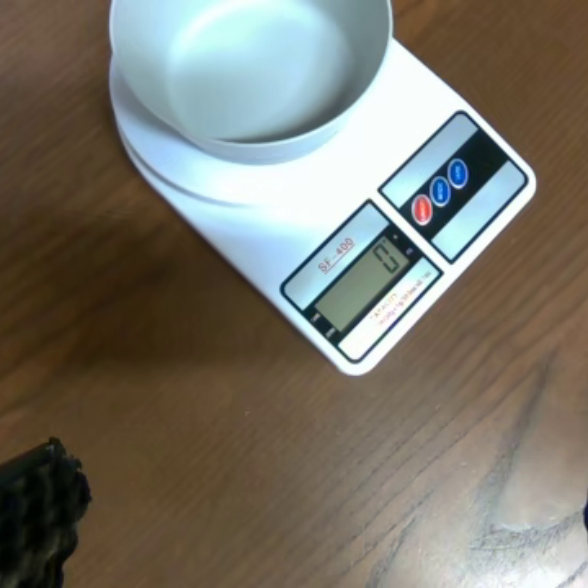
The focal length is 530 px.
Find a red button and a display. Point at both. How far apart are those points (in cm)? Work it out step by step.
Red button: at (422, 203), depth ≈ 28.0 cm
Display: at (381, 263), depth ≈ 27.3 cm
Difference across the image ≈ 3.9 cm
Depth difference = 28.0 − 27.3 = 0.7 cm
Straight-line distance = √(difference across the image² + depth difference²) = √(3.9² + 0.7²) = 4.0 cm
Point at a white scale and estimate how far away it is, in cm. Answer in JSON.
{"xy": [353, 227], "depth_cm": 27.3}
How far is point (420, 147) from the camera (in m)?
0.283
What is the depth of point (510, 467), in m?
0.274
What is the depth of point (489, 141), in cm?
28.9
